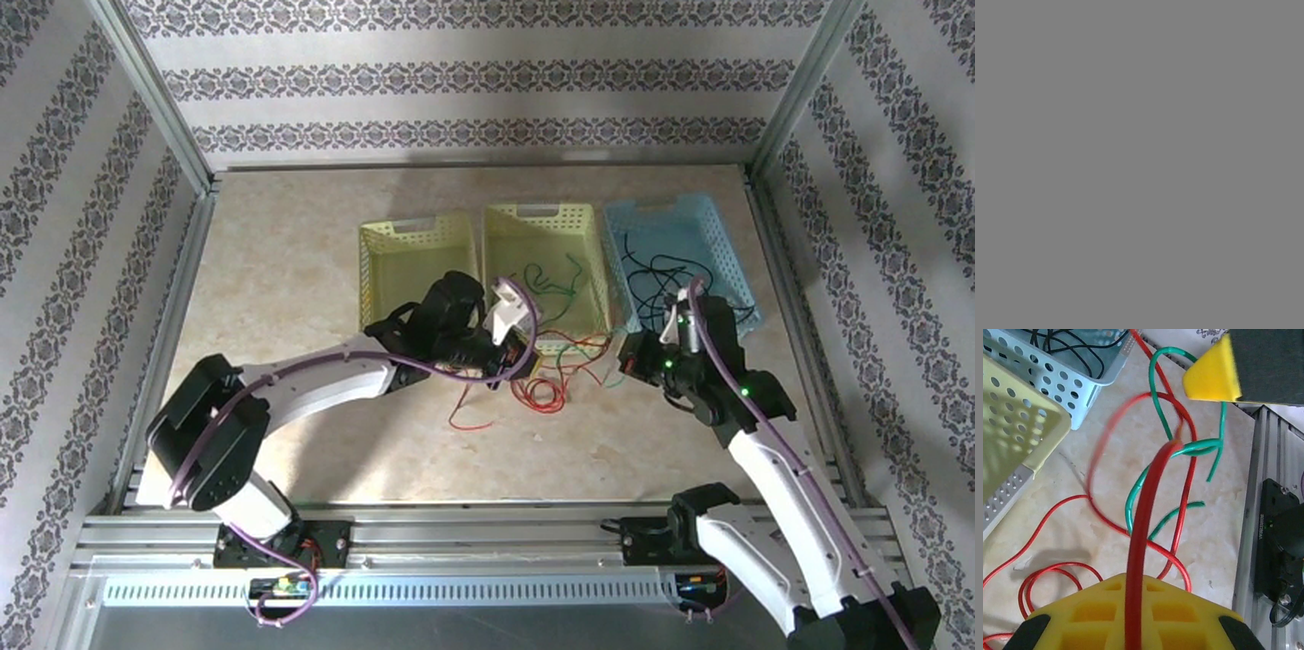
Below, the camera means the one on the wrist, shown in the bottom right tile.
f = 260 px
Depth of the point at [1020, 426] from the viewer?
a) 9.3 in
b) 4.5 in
a
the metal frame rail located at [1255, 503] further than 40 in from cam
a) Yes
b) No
b
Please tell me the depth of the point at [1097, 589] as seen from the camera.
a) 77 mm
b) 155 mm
a
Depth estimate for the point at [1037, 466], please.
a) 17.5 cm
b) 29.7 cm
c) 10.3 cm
a
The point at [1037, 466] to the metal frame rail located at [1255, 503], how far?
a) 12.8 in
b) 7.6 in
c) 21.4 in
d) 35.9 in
a
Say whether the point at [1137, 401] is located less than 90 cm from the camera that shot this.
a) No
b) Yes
b
